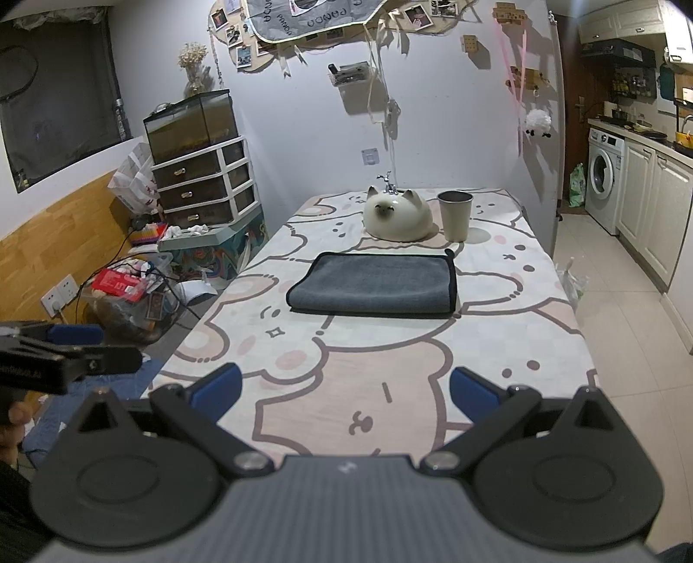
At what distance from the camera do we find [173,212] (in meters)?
1.10

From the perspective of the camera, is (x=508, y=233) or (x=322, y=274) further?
(x=508, y=233)

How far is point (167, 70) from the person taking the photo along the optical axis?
95.1 centimetres

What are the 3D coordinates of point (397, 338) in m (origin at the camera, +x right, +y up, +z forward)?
(0.077, -0.067, 0.492)

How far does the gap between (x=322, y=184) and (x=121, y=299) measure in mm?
811

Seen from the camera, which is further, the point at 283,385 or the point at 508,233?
the point at 508,233

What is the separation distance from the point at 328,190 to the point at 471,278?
0.75 m

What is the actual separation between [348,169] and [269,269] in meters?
0.55

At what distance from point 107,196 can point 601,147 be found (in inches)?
131.68

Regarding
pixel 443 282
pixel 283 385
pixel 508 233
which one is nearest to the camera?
pixel 283 385

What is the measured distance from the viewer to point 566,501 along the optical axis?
38mm

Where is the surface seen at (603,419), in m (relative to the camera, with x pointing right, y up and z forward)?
(0.070, -0.034, 0.063)

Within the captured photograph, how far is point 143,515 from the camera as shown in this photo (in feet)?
0.12

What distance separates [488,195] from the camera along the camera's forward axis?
36.83 inches

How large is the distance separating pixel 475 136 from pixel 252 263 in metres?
0.80

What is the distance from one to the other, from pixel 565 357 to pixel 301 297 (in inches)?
17.95

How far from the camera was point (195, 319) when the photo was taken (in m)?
0.99

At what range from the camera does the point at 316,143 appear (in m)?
1.06

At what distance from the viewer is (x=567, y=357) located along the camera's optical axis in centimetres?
38.6

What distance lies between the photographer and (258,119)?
1.05m

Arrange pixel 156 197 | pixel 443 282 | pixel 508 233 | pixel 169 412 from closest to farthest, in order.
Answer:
pixel 169 412, pixel 443 282, pixel 508 233, pixel 156 197

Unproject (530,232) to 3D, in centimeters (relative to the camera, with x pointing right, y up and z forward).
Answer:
(45.3, 15.3, 69.7)
